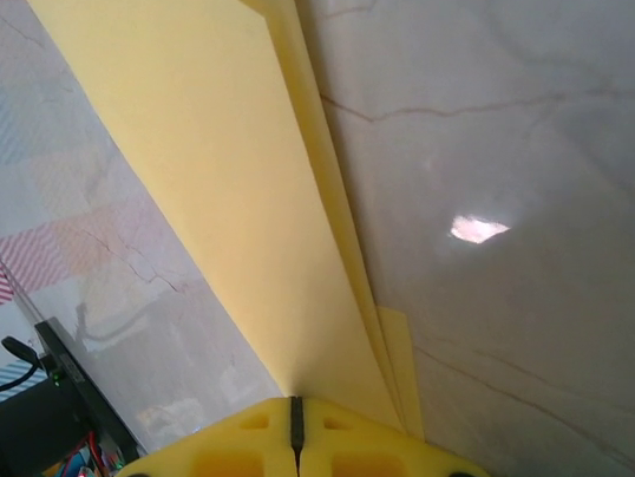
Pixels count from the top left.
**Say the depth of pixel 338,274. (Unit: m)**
0.071 m

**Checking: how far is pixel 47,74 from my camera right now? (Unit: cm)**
14.1 cm

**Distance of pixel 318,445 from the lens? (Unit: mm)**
70 mm

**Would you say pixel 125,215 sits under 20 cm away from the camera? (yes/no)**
yes

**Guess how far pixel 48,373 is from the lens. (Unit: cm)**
38.4 cm

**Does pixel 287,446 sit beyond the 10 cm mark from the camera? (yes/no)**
no

